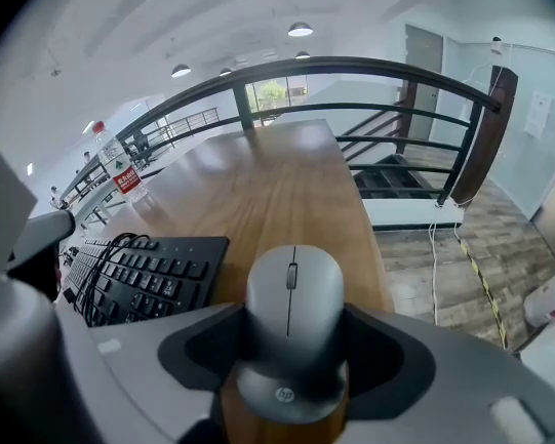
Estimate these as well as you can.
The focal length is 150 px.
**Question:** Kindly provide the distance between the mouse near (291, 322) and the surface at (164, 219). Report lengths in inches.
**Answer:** 10.7 inches

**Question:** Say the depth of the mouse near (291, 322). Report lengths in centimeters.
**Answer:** 7.0 centimeters

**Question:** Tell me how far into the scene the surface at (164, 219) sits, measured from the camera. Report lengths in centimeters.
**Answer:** 24.3 centimeters

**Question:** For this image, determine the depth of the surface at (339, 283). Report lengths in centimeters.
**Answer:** 8.3 centimeters

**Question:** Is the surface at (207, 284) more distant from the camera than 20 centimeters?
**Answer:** no

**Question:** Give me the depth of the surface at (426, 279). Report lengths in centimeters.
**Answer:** 67.0 centimeters

